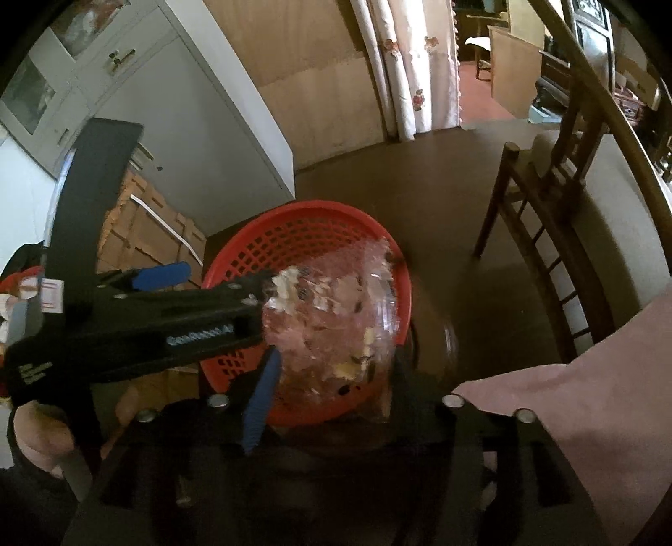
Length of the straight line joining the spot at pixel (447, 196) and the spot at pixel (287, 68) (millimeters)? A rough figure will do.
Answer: 888 mm.
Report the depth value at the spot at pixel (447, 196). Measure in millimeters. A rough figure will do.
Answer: 918 mm.
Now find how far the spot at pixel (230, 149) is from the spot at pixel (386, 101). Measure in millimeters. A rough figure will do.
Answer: 788 mm.
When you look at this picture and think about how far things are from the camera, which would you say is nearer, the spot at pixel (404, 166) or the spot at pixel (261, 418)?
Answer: The spot at pixel (261, 418).
